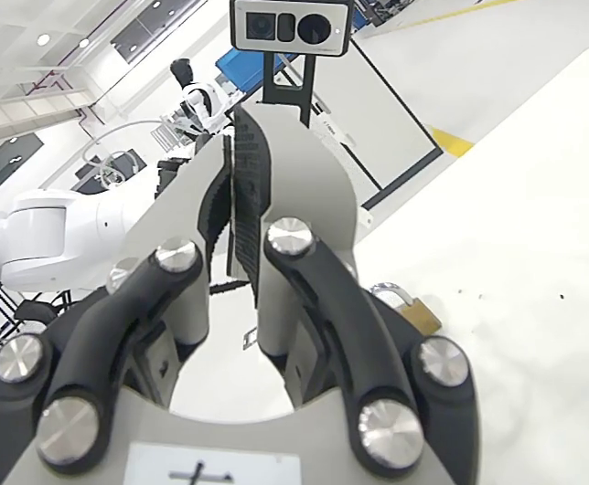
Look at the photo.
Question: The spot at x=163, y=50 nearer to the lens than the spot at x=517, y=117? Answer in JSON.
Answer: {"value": false}

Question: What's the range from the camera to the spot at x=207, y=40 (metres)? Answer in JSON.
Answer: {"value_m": 5.698}

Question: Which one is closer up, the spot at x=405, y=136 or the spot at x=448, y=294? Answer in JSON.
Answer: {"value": "spot at x=448, y=294"}

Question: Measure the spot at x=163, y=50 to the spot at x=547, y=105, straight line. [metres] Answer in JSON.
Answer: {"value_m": 6.019}

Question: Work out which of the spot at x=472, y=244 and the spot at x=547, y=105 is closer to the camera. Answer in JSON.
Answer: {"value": "spot at x=472, y=244"}

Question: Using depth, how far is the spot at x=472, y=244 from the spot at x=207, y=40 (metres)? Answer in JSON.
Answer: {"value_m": 6.068}

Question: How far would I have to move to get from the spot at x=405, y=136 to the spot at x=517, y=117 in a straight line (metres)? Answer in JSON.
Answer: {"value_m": 1.890}

